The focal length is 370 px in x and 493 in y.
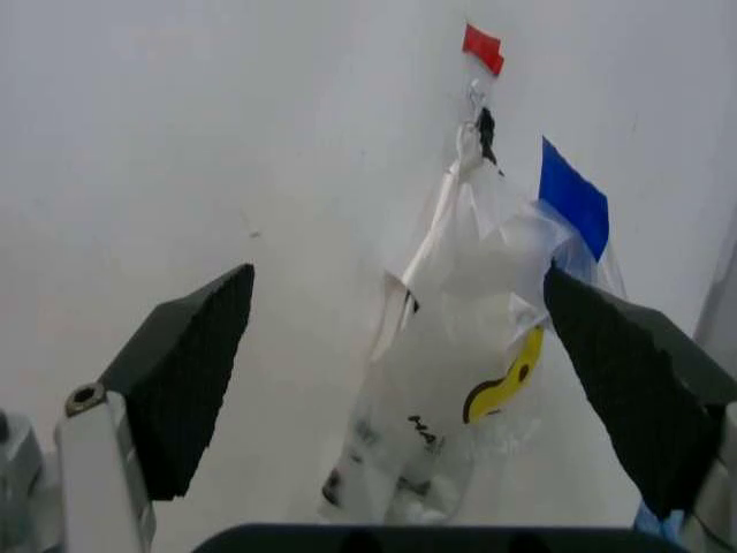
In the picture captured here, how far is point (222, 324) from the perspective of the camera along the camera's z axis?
101 millimetres

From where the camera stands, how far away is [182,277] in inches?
16.89

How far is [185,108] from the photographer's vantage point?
403mm

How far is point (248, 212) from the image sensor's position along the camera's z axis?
0.436 meters

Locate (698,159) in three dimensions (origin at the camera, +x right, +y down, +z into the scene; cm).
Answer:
(52.3, -13.9, 58.8)

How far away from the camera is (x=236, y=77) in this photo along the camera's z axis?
41.0cm

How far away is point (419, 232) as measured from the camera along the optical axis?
481mm

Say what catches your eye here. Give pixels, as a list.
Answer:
- bag (460, 333)

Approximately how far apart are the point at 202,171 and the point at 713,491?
44.4 centimetres

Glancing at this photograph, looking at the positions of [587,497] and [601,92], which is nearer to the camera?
[601,92]

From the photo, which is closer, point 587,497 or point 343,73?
point 343,73

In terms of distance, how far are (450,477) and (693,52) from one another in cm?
59.3

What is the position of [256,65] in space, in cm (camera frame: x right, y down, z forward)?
(-12.5, -17.6, 41.3)

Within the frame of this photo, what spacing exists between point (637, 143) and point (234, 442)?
2.154 ft

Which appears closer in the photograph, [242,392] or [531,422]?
[242,392]

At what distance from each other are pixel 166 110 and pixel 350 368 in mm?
315

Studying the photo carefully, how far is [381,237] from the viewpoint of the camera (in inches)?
18.96

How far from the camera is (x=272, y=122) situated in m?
0.427
